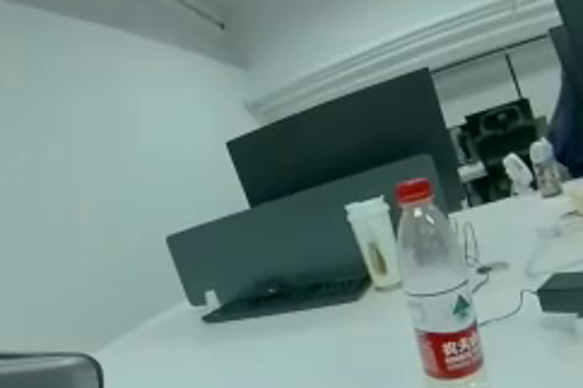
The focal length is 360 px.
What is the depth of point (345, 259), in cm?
87.7
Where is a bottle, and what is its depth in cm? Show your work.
Position in the image: (432, 259)
Endpoints: (408, 297), (467, 283)
Size in pixels = sqrt((467 - 408)**2 + (297 - 283)**2) = 61 px
Real size ~ 5.5 cm
Distance = focal length * real size / size in pixels = 360 * 5.5 / 61 = 32.5 cm
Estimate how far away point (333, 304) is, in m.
0.781
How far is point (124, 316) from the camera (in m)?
1.702
